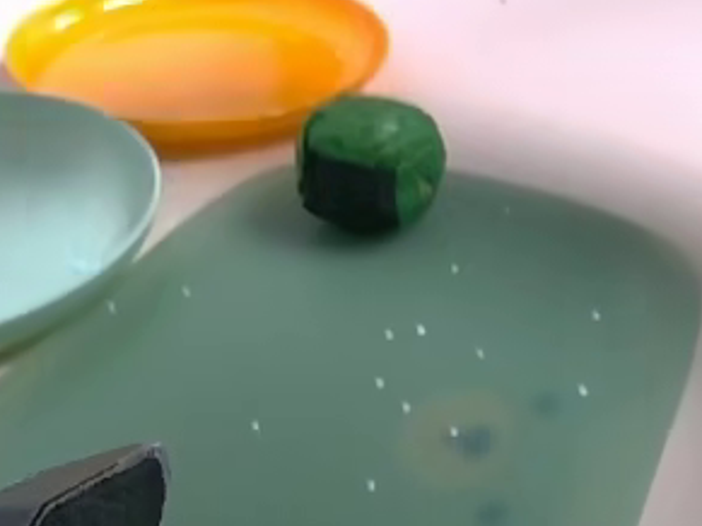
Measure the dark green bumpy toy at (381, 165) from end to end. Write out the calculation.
Actual size ≈ 5.6 cm
Opposite edges: (297, 165), (445, 165)
Size in the image = 445 - 297 = 148 px
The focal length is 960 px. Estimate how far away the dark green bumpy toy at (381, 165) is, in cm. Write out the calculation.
Distance = focal length * actual size / size in the image = 960 * 5.6 / 148 = 36.3 cm
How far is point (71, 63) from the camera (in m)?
0.502
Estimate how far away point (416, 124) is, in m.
0.362
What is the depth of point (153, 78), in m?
0.494
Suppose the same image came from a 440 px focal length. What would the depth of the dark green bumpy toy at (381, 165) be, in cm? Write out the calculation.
Distance = focal length * actual size / size in the image = 440 * 5.6 / 148 = 16.6 cm
